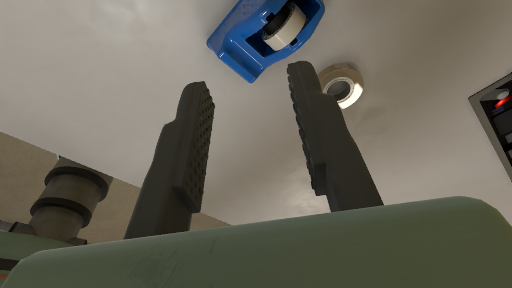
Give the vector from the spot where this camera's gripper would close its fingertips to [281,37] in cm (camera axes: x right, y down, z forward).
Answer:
(2.3, -4.2, 5.6)

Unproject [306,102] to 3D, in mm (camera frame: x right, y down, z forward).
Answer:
(18, -15, 90)

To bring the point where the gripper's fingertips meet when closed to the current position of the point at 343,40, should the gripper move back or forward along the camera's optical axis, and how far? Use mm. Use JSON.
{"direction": "forward", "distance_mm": 118}

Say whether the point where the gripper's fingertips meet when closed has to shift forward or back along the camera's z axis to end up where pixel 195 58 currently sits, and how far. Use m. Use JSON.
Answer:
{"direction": "forward", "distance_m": 0.124}

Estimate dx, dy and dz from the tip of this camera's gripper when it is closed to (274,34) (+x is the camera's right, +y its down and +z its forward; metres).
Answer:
(0.018, -0.045, 0.059)

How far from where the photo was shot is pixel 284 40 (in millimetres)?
188

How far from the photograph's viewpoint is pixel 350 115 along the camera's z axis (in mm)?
314

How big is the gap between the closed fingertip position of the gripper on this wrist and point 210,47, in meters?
0.119

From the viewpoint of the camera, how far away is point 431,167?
0.394 m

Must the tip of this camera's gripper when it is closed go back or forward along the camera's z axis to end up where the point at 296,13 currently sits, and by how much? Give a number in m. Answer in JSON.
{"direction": "forward", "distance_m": 0.052}

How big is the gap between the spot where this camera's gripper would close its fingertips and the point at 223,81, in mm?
150

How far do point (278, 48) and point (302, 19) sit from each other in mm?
26

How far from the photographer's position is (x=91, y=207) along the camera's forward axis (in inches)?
24.57

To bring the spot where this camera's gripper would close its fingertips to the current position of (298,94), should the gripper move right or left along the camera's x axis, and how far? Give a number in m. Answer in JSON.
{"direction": "right", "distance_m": 0.020}

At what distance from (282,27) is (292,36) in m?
0.010

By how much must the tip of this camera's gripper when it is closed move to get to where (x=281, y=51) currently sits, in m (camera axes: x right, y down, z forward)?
(0.024, -0.037, 0.073)

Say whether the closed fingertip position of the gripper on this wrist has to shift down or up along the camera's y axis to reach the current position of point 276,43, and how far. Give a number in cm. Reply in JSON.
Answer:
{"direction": "up", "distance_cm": 3.9}

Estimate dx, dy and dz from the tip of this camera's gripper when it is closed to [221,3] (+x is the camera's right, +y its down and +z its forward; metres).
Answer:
(-0.026, -0.085, 0.090)

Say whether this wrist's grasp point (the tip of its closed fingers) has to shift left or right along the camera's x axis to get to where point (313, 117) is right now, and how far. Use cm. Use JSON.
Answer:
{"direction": "right", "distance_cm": 2.3}
